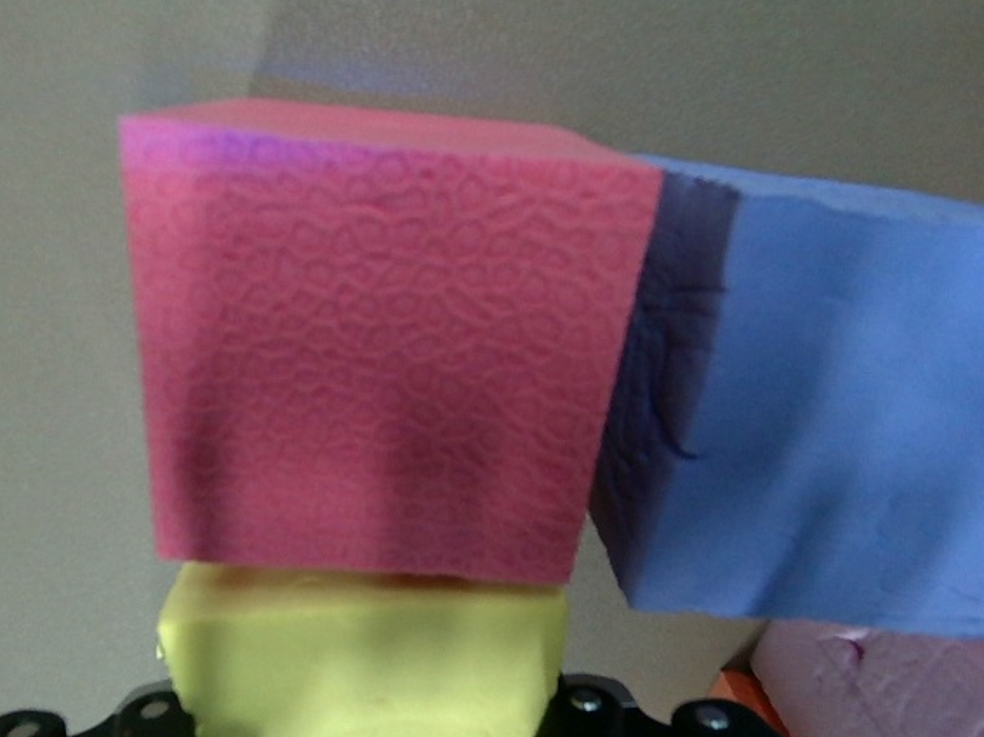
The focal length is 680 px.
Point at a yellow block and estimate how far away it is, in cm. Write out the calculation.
Location: (367, 682)
Edge pixels: (170, 679), (547, 705)
Size in the image = sqrt((547 - 170)^2 + (705 - 679)^2) = 378 px
Real size: about 5.9 cm
Distance = focal length * real size / size in the image = 680 * 5.9 / 378 = 10.6 cm
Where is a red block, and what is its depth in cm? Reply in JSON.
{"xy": [378, 343], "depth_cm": 7.5}
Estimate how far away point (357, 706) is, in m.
0.10
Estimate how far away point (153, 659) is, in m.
0.18
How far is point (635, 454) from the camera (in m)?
0.10
